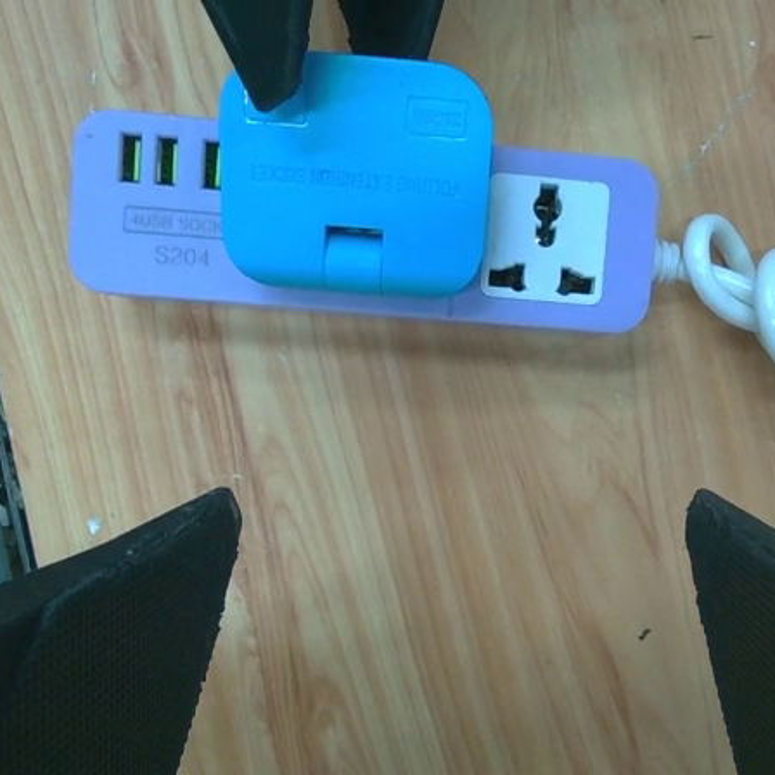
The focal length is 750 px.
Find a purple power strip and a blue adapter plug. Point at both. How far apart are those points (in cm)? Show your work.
Purple power strip: pixel (147, 251), depth ≈ 19.8 cm
Blue adapter plug: pixel (357, 168), depth ≈ 17.9 cm
Difference in the image plane ≈ 6.2 cm
Depth difference = 19.8 - 17.9 = 1.9 cm
Total distance = √(difference in the image plane² + depth difference²) = √(6.2² + 1.9²) = 6.5 cm
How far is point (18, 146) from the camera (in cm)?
22.7
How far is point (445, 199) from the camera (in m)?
0.18
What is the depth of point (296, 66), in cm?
15.7
